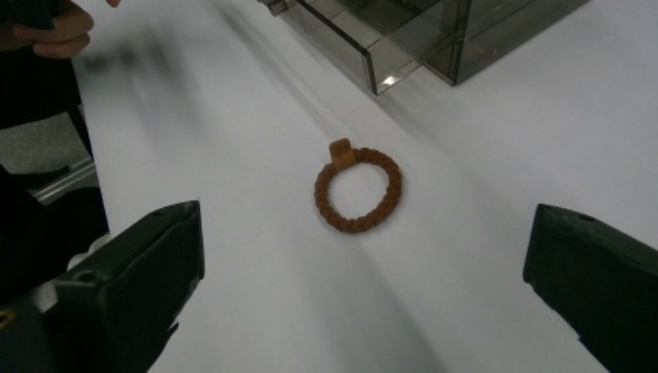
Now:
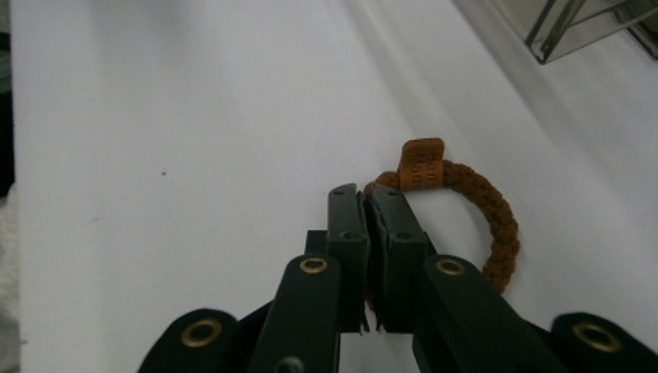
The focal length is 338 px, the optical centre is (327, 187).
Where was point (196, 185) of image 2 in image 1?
[222, 198]
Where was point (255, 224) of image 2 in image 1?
[259, 209]
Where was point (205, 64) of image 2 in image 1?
[216, 136]
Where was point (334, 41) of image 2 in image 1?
[287, 109]
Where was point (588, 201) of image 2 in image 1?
[430, 156]
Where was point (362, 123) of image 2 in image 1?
[309, 146]
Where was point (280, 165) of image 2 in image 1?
[268, 177]
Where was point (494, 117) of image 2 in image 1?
[377, 128]
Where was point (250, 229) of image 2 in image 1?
[257, 212]
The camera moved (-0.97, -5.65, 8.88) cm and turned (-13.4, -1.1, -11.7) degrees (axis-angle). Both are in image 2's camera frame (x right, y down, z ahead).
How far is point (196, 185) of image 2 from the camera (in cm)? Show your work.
Same point in image 1: (222, 198)
Lens distortion: small
With the camera's turn undone = (222, 198) rotated by (13.4, 1.1, 11.7) degrees = (234, 97)
Shift in y = 97 − 185 = -88 px
Pixels from centre = 97 − 187 = -90 px
Depth = (focal length × move down − pixels from centre × move ahead) / shift = (338 × (-5.65) − (-90) × 8.88) / (-88) = (-1909.7 − (-799.2)) / (-88) = -1110.5 / (-88) = 12.6 cm
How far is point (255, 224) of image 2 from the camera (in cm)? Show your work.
Same point in image 1: (259, 209)
Lens distortion: small
With the camera's turn undone = (259, 209) rotated by (13.4, 1.1, 11.7) degrees = (270, 116)
Shift in y = 116 − 224 = -108 px
Pixels from centre = 116 − 187 = -71 px
Depth = (focal length × move down − pixels from centre × move ahead) / shift = (338 × (-5.65) − (-71) × 8.88) / (-108) = (-1909.7 − (-630.48)) / (-108) = -1279.22 / (-108) = 11.8 cm
